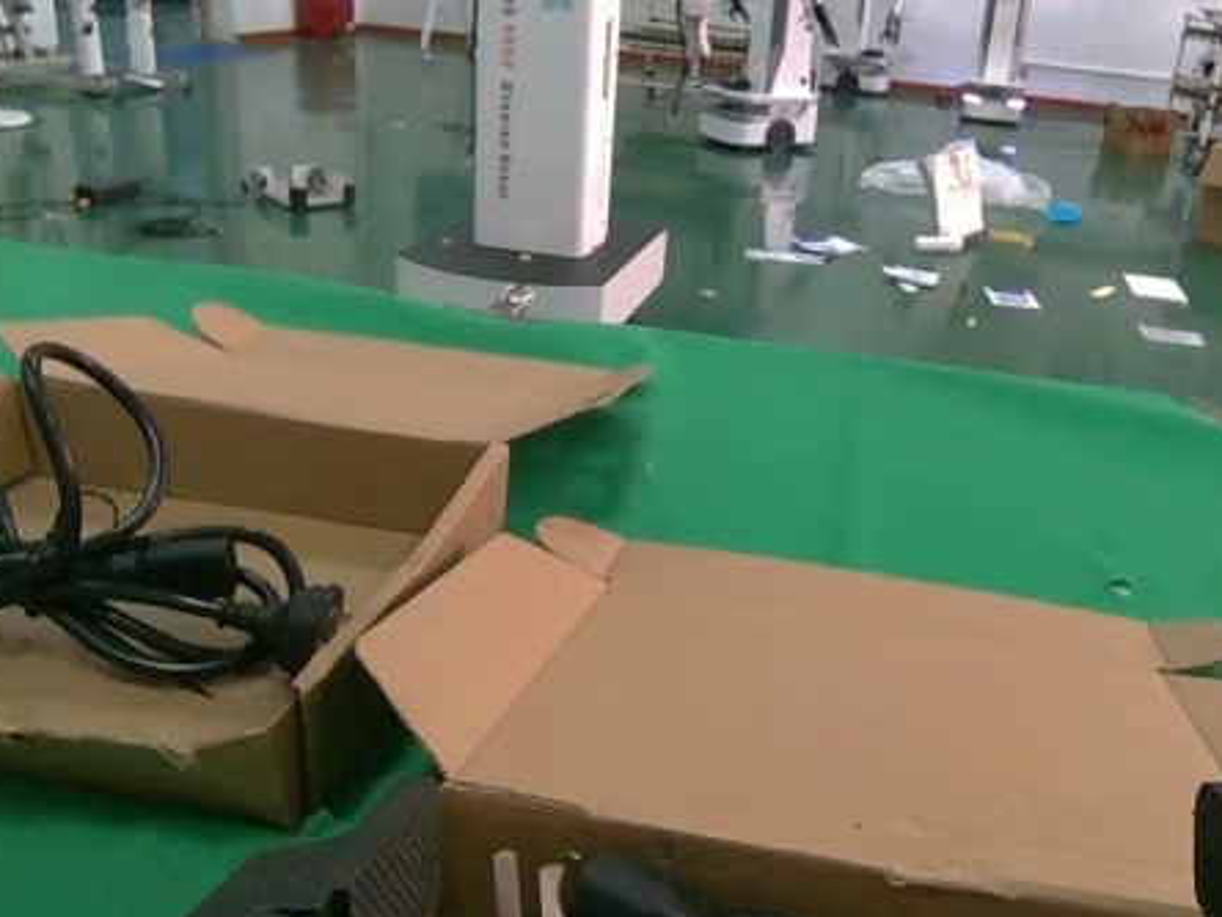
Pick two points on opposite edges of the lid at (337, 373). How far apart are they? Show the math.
Actual size ≈ 30.3 cm
Edges: (4, 324), (581, 410)
Size in pixels = √((581 − 4)² + (410 − 324)²) = 583 px
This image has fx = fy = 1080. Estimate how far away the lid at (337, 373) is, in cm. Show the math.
Depth = focal length × actual size ÷ size in pixels = 1080 × 30.3 ÷ 583 = 56.1 cm
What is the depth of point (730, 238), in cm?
399.2
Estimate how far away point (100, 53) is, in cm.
534.0
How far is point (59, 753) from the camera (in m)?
0.32
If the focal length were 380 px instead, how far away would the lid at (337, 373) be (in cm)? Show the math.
Depth = focal length × actual size ÷ size in pixels = 380 × 30.3 ÷ 583 = 19.7 cm
